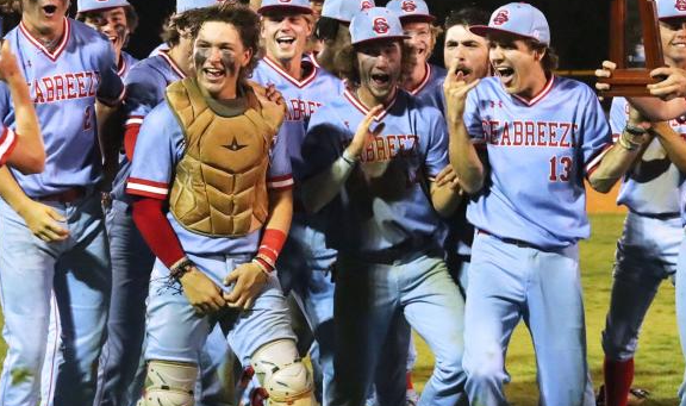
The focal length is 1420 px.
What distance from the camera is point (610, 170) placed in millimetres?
6046

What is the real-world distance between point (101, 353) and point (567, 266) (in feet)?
7.25

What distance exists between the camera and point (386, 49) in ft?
21.1

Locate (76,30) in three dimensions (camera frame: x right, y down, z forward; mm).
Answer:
(-1232, -800, 6599)

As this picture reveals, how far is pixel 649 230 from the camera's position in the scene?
24.2ft

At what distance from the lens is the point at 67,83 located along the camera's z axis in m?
6.40

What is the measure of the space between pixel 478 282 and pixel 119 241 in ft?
5.71

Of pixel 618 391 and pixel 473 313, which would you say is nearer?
pixel 473 313

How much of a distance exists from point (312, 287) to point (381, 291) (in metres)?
0.56

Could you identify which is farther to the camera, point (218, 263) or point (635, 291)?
point (635, 291)

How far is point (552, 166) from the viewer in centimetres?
617

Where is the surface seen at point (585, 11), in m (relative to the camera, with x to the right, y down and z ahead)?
(6.11, -4.83, 35.70)

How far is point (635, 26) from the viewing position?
19.4ft

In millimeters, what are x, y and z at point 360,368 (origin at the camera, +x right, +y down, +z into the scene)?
(77, 734, 6336)

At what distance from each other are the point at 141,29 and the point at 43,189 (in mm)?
30031

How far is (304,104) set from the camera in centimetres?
696

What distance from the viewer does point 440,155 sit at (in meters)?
6.50

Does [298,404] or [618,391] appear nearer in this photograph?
[298,404]

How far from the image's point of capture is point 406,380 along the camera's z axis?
745 cm

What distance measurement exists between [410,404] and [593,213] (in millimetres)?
11087

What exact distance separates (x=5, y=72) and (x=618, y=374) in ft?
13.0
